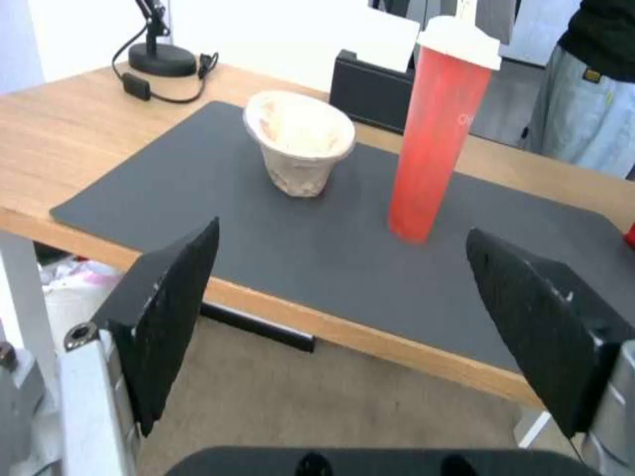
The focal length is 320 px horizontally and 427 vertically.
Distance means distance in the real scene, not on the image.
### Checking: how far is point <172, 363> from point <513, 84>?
318.9 centimeters

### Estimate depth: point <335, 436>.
109.6 centimeters

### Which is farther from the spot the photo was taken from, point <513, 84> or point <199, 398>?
point <513, 84>

